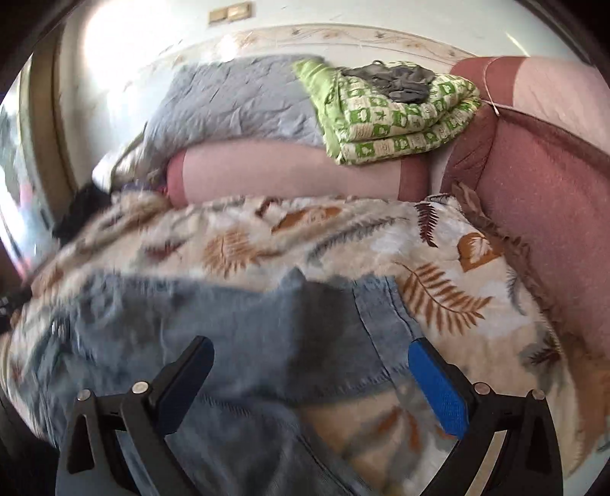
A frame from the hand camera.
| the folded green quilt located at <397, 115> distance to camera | 41.4 cm |
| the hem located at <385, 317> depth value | 29.8 cm |
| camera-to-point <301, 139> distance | 53.9 cm |
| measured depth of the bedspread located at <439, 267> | 37.5 cm |
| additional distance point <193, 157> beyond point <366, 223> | 8.5 cm |
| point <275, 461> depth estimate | 15.2 cm |
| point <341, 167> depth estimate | 56.3 cm |
